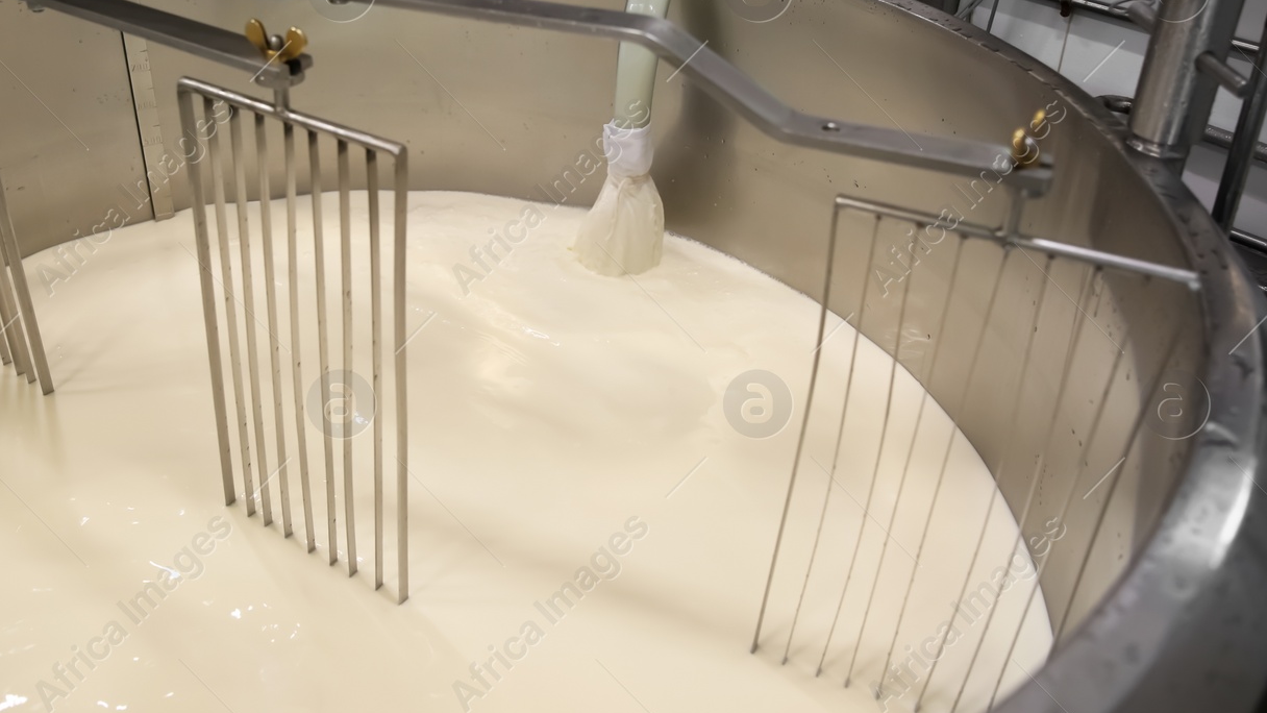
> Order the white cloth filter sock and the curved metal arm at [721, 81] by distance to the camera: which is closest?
The curved metal arm
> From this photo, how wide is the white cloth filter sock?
Approximately 0.11 m
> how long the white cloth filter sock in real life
Approximately 0.23 m
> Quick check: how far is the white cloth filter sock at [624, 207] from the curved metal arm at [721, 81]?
Approximately 0.75 m
